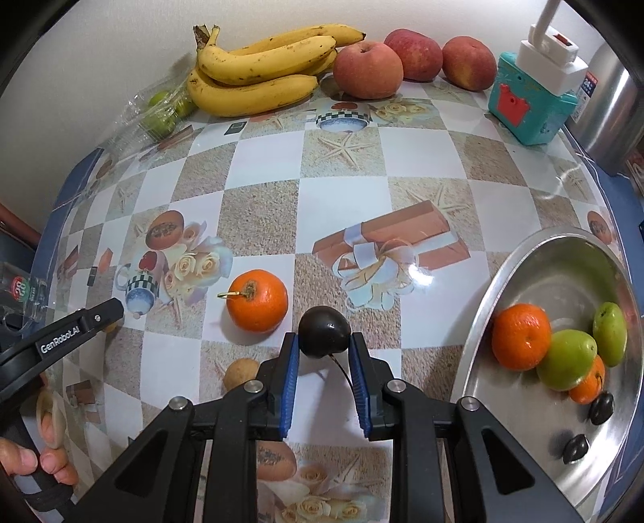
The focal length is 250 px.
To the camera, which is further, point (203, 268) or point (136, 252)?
point (136, 252)

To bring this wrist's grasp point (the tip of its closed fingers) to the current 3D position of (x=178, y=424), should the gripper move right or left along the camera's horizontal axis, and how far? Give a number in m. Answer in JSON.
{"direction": "left", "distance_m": 0.044}

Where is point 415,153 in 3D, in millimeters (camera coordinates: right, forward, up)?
(76, 171, 100)

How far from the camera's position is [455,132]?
174 mm

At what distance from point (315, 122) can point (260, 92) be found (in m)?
0.072

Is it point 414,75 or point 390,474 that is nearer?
point 390,474

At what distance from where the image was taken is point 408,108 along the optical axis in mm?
191

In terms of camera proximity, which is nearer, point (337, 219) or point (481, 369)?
point (481, 369)

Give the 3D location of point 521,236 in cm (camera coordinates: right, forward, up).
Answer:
(14.9, 13.8, 3.0)

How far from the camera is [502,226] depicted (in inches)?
5.60

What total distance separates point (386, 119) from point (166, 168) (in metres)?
0.236

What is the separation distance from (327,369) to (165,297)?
0.451 feet

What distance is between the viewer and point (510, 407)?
10.6cm

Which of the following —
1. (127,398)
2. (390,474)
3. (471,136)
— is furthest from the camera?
(471,136)

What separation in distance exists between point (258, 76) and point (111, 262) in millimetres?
249

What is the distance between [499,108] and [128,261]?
413 millimetres

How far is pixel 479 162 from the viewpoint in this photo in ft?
0.526

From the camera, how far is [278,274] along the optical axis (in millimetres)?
158

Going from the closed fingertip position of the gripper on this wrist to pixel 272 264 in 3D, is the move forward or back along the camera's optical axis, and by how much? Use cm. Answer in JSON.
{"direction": "forward", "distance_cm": 3.2}

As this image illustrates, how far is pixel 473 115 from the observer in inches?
7.10

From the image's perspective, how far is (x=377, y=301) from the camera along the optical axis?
143 millimetres

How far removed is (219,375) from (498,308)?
179 mm

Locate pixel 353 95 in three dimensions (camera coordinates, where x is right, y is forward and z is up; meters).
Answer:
(0.033, 0.197, 0.182)

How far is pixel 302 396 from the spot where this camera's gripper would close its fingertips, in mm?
37

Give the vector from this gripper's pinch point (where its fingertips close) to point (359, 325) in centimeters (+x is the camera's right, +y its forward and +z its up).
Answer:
(2.1, 1.2, 0.8)

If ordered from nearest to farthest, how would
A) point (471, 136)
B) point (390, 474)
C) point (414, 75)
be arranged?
point (390, 474)
point (471, 136)
point (414, 75)

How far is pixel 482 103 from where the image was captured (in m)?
0.187
